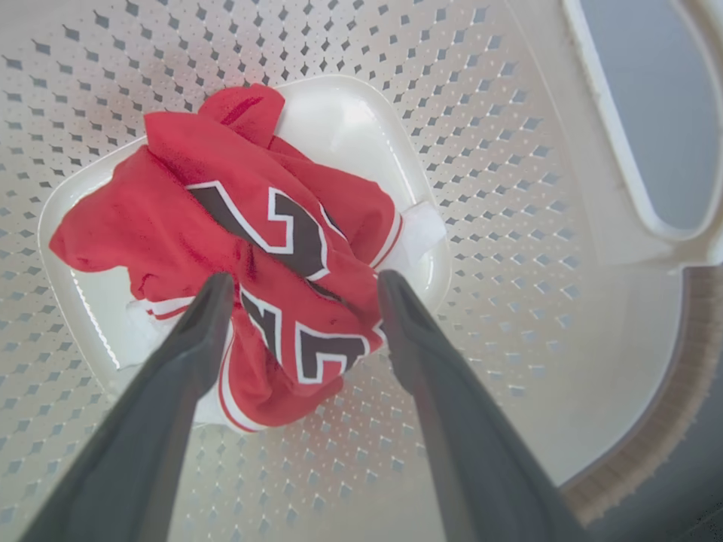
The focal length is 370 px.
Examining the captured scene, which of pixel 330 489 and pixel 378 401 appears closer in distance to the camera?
pixel 330 489

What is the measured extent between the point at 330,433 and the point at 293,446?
0.022 m

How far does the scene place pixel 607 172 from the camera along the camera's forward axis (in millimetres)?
160

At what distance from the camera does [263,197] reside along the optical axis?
137 mm

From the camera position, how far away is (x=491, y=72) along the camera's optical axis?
0.188 m

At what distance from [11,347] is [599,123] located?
290 millimetres

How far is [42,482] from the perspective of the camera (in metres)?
0.152

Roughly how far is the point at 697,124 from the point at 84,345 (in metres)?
0.487

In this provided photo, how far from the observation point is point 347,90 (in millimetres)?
250

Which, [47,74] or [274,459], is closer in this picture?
[47,74]

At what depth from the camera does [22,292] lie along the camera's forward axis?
0.587 feet

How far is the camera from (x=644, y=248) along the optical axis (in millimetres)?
156

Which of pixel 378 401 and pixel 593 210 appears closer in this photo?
pixel 593 210

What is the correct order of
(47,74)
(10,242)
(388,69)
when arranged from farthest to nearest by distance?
(388,69), (10,242), (47,74)

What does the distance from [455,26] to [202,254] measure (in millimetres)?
164

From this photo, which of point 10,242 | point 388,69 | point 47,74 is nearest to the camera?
point 47,74

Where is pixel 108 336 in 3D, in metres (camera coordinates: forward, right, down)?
(0.232, -0.171, 0.045)

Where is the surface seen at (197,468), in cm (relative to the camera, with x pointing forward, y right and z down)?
(20.3, -9.3, 11.3)

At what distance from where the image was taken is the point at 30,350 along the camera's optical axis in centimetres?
17.6

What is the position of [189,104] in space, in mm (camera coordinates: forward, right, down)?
(207, -103, -100)

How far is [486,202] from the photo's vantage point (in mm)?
234

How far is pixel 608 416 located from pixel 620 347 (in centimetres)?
2.9
